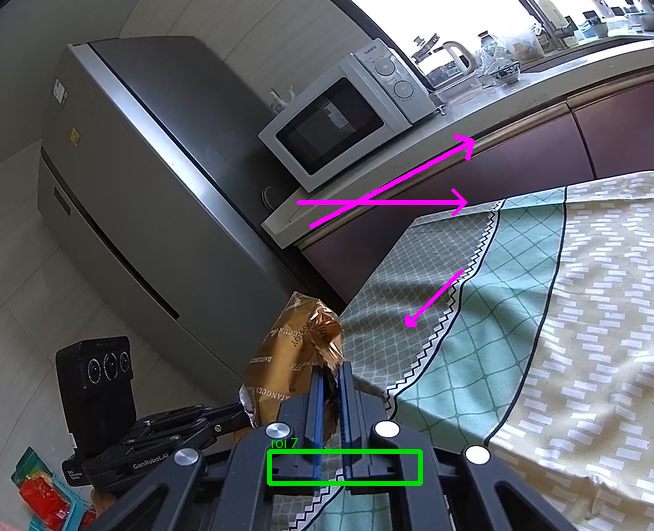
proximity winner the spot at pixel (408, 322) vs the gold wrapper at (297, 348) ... the gold wrapper at (297, 348)
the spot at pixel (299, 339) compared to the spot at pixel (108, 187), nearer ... the spot at pixel (299, 339)
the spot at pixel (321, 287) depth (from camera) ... 81.9 centimeters
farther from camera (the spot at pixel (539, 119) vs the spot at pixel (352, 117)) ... the spot at pixel (352, 117)
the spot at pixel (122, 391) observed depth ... 18.5 centimeters
